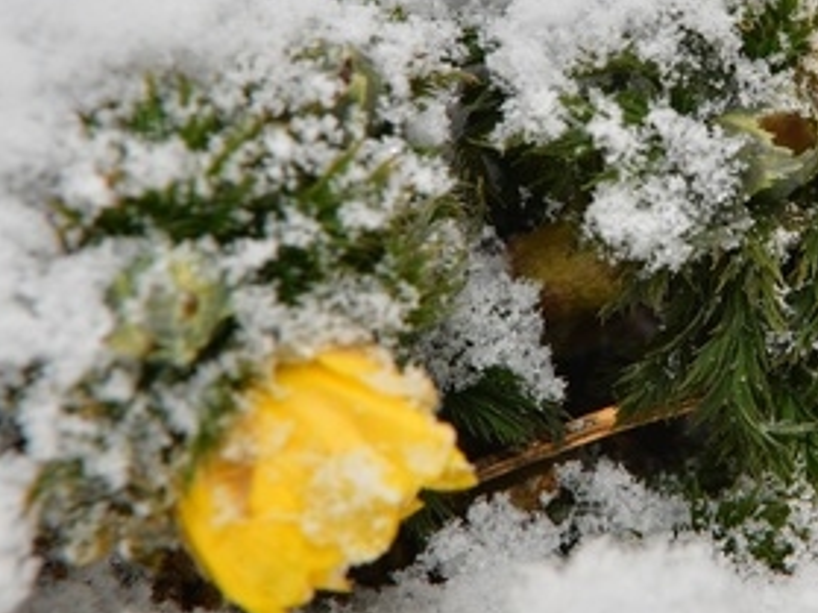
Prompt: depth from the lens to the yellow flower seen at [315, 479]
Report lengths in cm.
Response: 24.7

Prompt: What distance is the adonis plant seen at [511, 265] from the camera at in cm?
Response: 30.4

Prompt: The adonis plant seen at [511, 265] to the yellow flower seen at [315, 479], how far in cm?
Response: 6.1

